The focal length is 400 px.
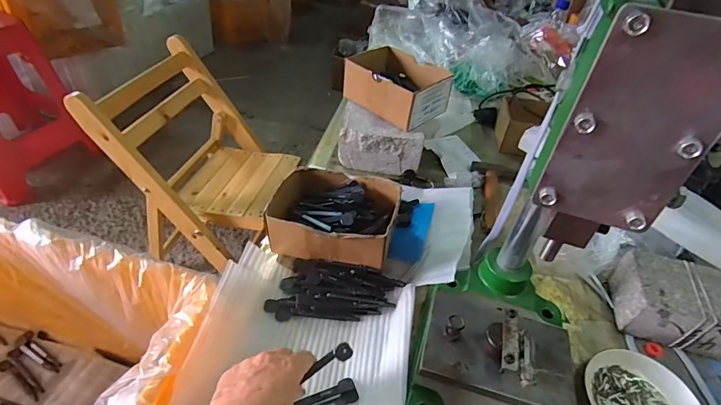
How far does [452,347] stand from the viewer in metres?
0.408

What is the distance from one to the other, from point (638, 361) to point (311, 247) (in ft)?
1.341

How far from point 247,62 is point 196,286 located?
2.091 meters

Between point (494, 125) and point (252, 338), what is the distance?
2.189 feet

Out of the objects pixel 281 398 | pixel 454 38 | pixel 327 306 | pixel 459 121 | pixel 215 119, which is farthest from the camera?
pixel 215 119

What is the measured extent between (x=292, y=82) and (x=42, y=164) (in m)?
1.237

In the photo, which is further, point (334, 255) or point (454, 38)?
point (454, 38)

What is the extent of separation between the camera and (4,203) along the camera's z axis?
1255 millimetres

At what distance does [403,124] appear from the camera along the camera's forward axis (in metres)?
0.678

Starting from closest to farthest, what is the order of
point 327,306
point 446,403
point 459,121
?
point 446,403
point 327,306
point 459,121

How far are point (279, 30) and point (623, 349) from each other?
2.559m

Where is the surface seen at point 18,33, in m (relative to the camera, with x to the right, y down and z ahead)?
(-0.986, -0.487, 1.188)

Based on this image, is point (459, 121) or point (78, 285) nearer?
point (78, 285)

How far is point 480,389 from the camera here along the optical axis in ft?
1.252

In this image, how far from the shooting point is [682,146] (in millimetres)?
225

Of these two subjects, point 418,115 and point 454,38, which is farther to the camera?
point 454,38

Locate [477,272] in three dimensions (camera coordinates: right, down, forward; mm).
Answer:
(151, 92, 518)

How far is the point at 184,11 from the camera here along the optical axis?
2.038m

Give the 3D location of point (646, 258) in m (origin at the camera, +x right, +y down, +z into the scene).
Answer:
(0.369, 0.074, 0.514)

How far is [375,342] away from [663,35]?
1.233 ft

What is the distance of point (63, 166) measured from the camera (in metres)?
1.418

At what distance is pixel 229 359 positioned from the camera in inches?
17.20

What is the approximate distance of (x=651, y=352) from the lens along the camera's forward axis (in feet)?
1.575
